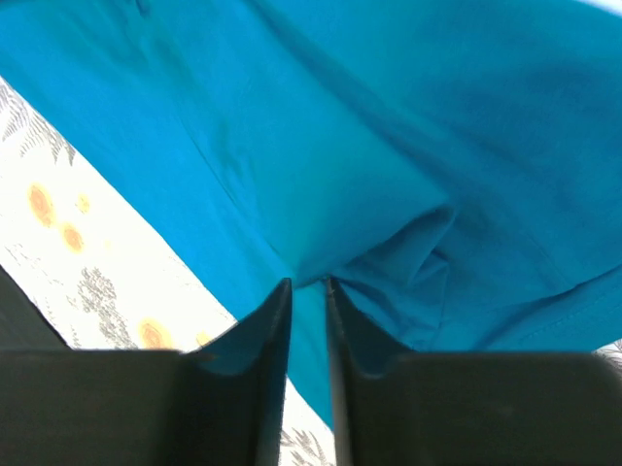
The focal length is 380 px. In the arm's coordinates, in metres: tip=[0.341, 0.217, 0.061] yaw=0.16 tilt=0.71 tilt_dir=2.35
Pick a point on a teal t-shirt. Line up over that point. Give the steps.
Teal t-shirt: pixel (420, 150)
Going straight down, the gripper lands at: (340, 258)
Error right in the picture ~ 0.030 m
Error up in the picture ~ 0.050 m
Picture right, in the arm's axes = (cos(yaw), sin(yaw)) = (cos(0.16), sin(0.16)) = (0.987, 0.159)
Picture up, in the arm's axes = (-sin(yaw), cos(yaw)) = (-0.159, 0.987)
Move = error right * picture right + error up * picture up = 0.030 * (0.987, 0.159) + 0.050 * (-0.159, 0.987) = (0.022, 0.054) m
Goal = tip + move = (0.341, 0.217) + (0.022, 0.054) = (0.363, 0.271) m
Distance to move = sqrt(0.022**2 + 0.054**2) = 0.058 m
Lined up before moving (within 0.02 m)? 0.058 >= 0.02, so no
